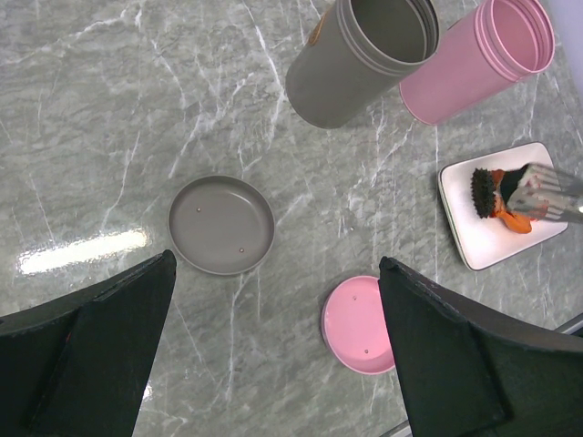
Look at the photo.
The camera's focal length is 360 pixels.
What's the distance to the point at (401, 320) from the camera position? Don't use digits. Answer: five inches
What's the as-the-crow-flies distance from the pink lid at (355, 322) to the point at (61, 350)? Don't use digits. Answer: fifteen inches
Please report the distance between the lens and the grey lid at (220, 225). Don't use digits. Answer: fifteen inches
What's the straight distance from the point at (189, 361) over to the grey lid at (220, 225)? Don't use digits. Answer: six inches
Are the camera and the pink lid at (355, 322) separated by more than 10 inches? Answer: yes
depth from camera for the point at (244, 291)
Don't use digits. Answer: sixteen inches
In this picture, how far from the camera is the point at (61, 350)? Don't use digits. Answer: three inches
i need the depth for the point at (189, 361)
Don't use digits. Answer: fourteen inches
